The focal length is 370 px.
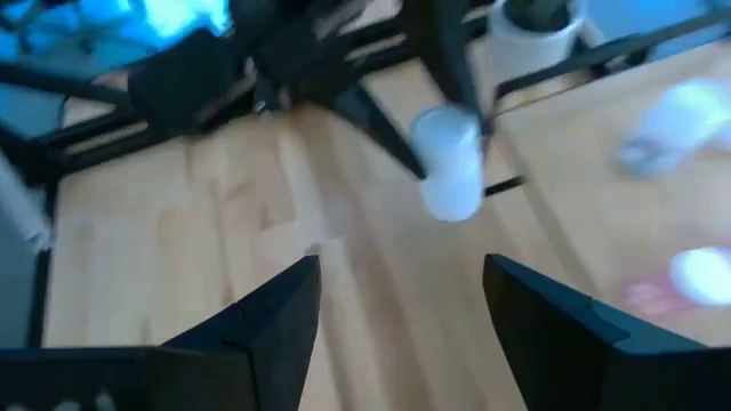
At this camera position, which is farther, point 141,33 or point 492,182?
point 141,33

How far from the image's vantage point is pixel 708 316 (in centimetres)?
21.5

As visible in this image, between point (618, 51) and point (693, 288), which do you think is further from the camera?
point (618, 51)

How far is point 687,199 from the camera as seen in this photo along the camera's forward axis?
0.803 feet

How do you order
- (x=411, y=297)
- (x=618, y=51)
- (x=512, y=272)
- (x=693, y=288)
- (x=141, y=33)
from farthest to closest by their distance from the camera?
(x=141, y=33) > (x=411, y=297) > (x=618, y=51) > (x=693, y=288) > (x=512, y=272)

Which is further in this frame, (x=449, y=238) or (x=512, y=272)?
(x=449, y=238)

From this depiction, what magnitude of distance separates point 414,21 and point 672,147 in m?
0.184

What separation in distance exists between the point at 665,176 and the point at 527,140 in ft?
0.310

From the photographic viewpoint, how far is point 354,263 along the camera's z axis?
410mm

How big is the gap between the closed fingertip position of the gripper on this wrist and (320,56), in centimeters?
8.7

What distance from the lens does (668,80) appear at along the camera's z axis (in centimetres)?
28.3

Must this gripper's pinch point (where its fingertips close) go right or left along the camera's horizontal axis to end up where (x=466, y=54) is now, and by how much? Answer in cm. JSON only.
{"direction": "right", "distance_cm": 3.2}

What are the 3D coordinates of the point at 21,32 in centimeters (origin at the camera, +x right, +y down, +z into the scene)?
(-61.3, -30.4, 64.1)

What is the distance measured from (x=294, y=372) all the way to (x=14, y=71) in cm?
49.7

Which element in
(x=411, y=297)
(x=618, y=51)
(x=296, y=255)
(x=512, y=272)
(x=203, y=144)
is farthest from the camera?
(x=203, y=144)

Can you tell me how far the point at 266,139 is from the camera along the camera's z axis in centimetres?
49.5

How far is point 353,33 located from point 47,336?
53.7 centimetres

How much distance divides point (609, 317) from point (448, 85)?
5.19 inches

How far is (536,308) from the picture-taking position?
7.8cm

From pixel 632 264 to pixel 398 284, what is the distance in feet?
0.713

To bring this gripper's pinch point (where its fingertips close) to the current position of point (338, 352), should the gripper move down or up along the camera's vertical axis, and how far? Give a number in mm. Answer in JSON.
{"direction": "down", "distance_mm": 129}

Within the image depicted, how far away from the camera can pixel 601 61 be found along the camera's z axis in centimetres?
28.0

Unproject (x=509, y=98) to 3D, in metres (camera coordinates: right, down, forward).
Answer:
(0.110, -0.086, 0.296)

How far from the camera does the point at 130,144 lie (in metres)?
0.511

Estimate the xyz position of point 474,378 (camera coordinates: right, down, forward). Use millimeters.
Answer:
(97, 162, 348)

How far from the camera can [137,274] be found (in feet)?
1.431

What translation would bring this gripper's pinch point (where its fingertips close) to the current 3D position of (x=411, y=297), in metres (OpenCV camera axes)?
(0.031, 0.076, 0.277)
